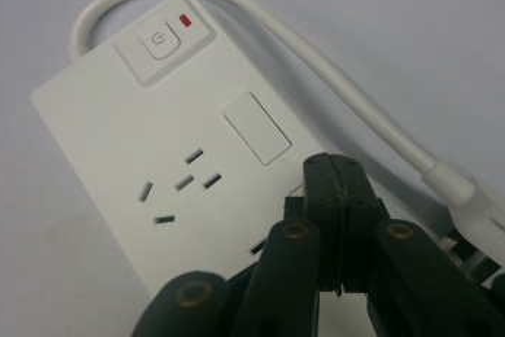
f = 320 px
The strip is the target; the vertical direction the white plug needs to travel in the image is up.
The side of the image the white plug must move toward to reach the strip is the left.
